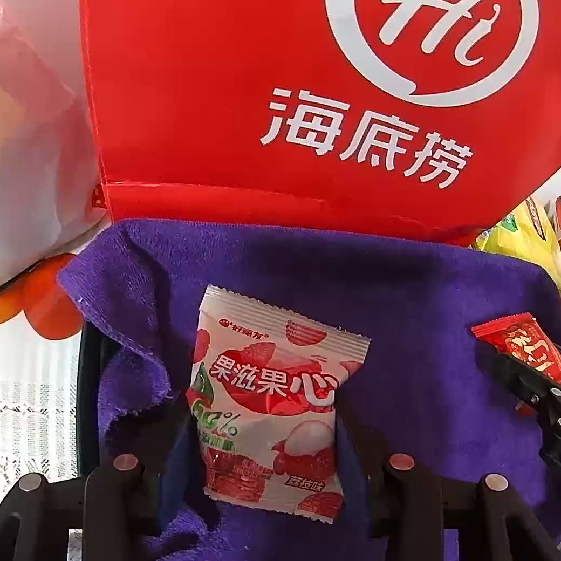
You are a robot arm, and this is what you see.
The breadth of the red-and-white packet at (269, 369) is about 1.9 in.
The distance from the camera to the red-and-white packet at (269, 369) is 4.3 in.
